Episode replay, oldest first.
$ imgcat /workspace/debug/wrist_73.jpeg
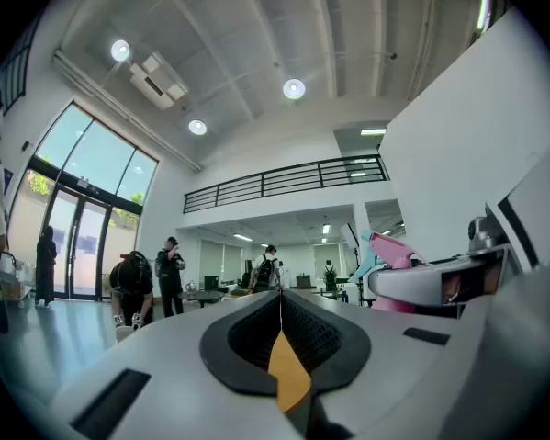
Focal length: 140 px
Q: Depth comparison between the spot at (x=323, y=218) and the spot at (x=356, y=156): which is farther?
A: The spot at (x=323, y=218) is the more distant one.
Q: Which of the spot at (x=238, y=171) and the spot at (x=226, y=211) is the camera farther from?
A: The more distant is the spot at (x=238, y=171).
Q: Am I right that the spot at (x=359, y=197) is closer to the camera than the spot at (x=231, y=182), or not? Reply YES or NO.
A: YES
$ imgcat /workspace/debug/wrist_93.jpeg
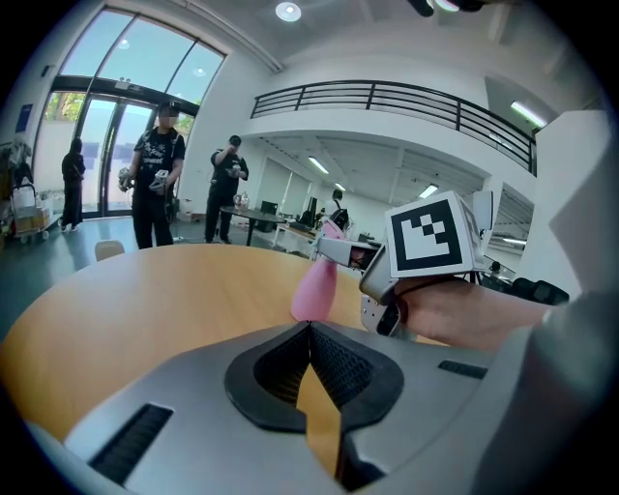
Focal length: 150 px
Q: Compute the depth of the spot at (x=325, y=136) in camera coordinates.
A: It's 185 centimeters away.
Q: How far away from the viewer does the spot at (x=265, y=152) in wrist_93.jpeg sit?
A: The spot at (x=265, y=152) in wrist_93.jpeg sits about 323 centimeters away.
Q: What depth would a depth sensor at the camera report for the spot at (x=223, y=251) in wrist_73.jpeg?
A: 514 centimeters from the camera.
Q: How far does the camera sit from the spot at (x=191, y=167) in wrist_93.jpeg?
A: 207 centimeters.
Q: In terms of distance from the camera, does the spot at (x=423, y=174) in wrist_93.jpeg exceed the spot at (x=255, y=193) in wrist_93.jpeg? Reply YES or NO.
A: NO
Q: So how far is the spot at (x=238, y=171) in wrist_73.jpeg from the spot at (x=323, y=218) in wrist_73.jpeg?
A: Estimated: 242 centimeters.
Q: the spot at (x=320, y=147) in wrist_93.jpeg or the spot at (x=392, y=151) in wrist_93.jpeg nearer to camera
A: The spot at (x=392, y=151) in wrist_93.jpeg is the nearer one.
